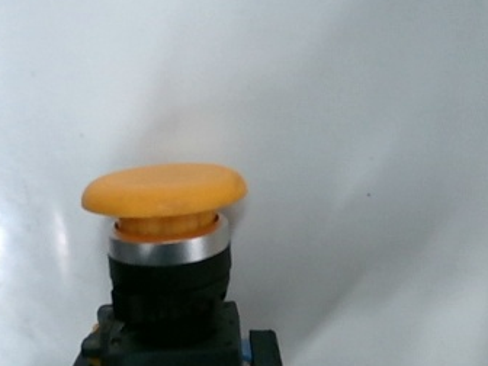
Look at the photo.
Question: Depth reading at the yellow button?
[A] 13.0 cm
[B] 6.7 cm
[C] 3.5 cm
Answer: A

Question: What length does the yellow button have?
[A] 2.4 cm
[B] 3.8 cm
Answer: B

